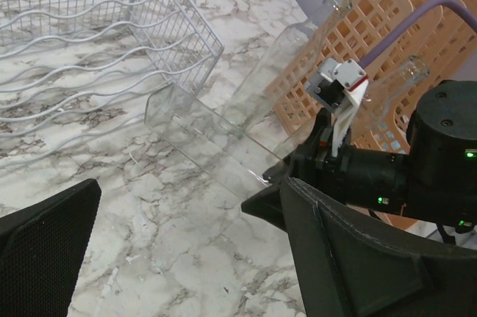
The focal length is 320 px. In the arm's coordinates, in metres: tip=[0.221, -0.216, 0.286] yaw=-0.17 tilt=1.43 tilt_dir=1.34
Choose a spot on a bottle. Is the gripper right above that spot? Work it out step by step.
Bottle: pixel (261, 89)
Spot straight below the gripper: (105, 275)
Offset right in the picture ≈ 0.165 m
Offset up in the picture ≈ 0.240 m
Picture right, in the arm's axes = (cos(yaw), sin(yaw)) = (cos(-0.17), sin(-0.17)) = (0.986, -0.169)
Picture up, in the arm's axes = (-sin(yaw), cos(yaw)) = (0.169, 0.986)
Move = offset right × picture right + offset up × picture up = 0.165 × (0.986, -0.169) + 0.240 × (0.169, 0.986) = (0.203, 0.209) m
Goal = tip + move = (0.221, -0.216) + (0.203, 0.209) = (0.424, -0.007) m
Length of the move = √(0.203² + 0.209²) = 0.291 m
Lined up (within 0.02 m)? 0.291 ≥ 0.02, so no
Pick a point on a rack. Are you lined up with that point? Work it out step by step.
Rack: pixel (27, 43)
Spot straight below the gripper: (105, 275)
Offset right in the picture ≈ -0.159 m
Offset up in the picture ≈ 0.307 m
Picture right, in the arm's axes = (cos(yaw), sin(yaw)) = (cos(-0.17), sin(-0.17)) = (0.986, -0.169)
Picture up, in the arm's axes = (-sin(yaw), cos(yaw)) = (0.169, 0.986)
Move = offset right × picture right + offset up × picture up = -0.159 × (0.986, -0.169) + 0.307 × (0.169, 0.986) = (-0.105, 0.330) m
Goal = tip + move = (0.221, -0.216) + (-0.105, 0.330) = (0.116, 0.114) m
Length of the move = √((-0.105)² + 0.330²) = 0.346 m
Lined up (within 0.02 m)? 0.346 ≥ 0.02, so no
